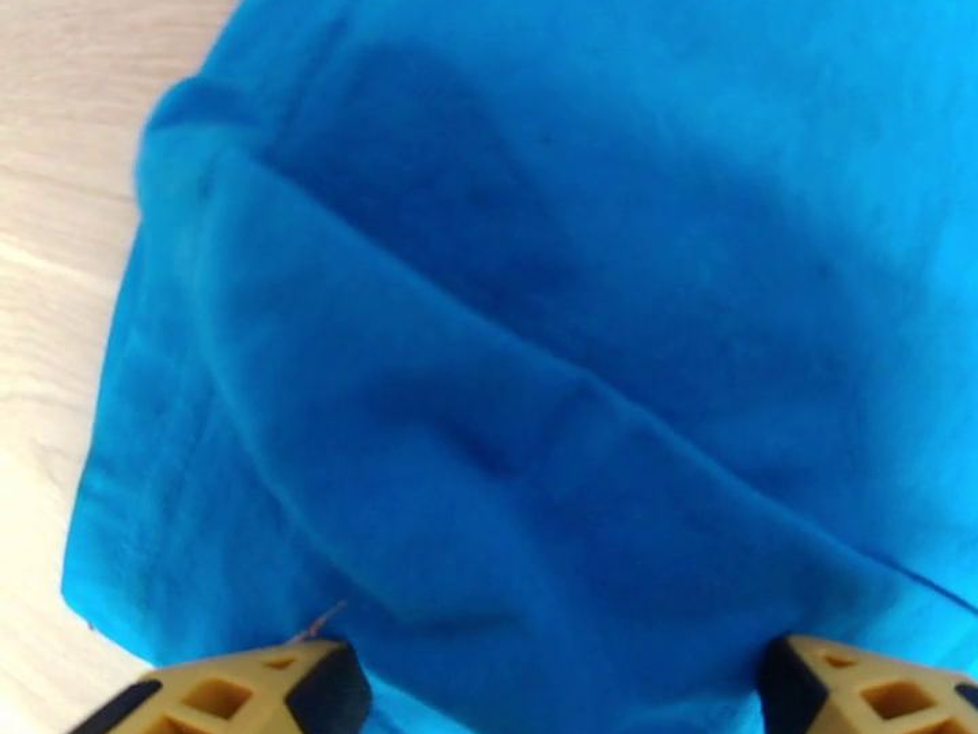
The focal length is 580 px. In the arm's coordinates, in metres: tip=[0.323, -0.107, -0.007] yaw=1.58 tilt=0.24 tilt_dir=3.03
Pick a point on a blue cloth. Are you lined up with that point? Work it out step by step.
Blue cloth: at (602, 325)
Going straight down, the gripper lands at: (564, 671)
Offset right in the image ~ 0.004 m
Offset up in the image ~ 0.060 m
Image right, in the arm's axes = (cos(yaw), sin(yaw)) = (cos(1.58), sin(1.58)) = (-0.009, 1.000)
Image up, in the arm's axes = (-sin(yaw), cos(yaw)) = (-1.000, -0.009)
Move = offset right * image right + offset up * image up = 0.004 * (-0.009, 1.000) + 0.060 * (-1.000, -0.009) = (-0.060, 0.003) m
Target = tip + move = (0.323, -0.107) + (-0.060, 0.003) = (0.263, -0.104) m
Distance to move = sqrt((-0.060)**2 + 0.003**2) = 0.060 m
Lined up (within 0.02 m)? 0.060 >= 0.02, so no
